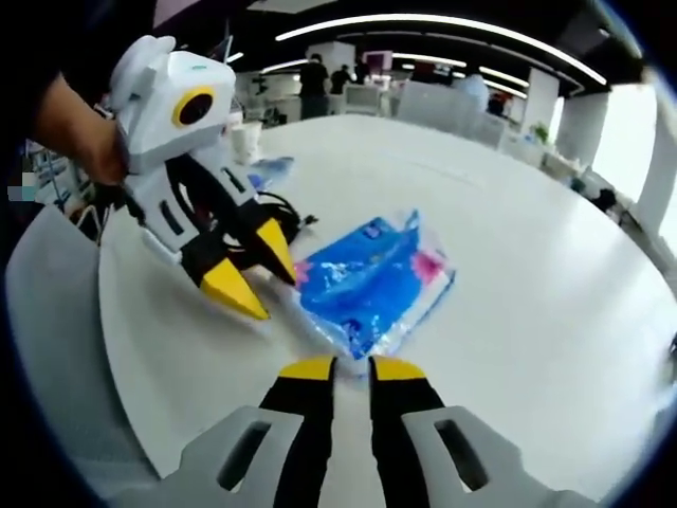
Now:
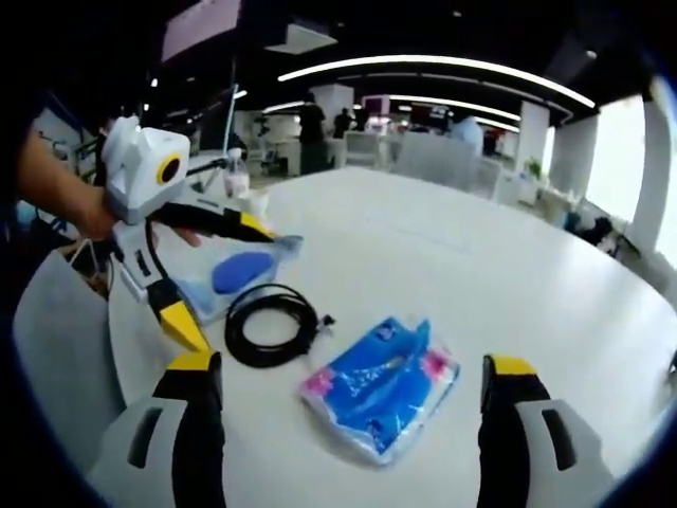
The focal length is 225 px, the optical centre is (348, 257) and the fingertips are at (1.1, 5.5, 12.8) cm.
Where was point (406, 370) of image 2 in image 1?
[393, 266]
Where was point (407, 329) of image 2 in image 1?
[396, 229]
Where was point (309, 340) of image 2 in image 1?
[289, 238]
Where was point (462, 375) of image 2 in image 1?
[458, 282]
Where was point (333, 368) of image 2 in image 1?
[310, 261]
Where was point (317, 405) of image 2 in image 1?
[288, 297]
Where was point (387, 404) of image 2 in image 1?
[368, 300]
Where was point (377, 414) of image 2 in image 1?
[355, 310]
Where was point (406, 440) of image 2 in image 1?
[389, 347]
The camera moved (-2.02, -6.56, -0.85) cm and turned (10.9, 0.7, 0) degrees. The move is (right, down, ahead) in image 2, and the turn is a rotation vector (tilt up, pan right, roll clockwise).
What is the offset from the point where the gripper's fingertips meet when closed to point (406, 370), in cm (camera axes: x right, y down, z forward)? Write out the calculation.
Match in image 1: (393, 266)
Lens distortion: too large to triangulate
Depth by eye ≈ 16.9 cm
Right of the camera ≈ 5.0 cm
Down from the camera ≈ 9.6 cm
From the fingertips = (right, down, depth) - fingertips = (5.0, 9.6, 16.9) - (1.1, 5.5, 12.8) = (3.9, 4.1, 4.1) cm
Between the fingers? no
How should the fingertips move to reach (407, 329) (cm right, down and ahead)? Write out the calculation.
Match in image 1: (396, 229)
Lens distortion: too large to triangulate
Depth by eye ≈ 23.2 cm
Right of the camera ≈ 6.5 cm
Down from the camera ≈ 7.9 cm
From the fingertips = (right, down, depth) - fingertips = (6.5, 7.9, 23.2) - (1.1, 5.5, 12.8) = (5.4, 2.4, 10.4) cm
Between the fingers? no
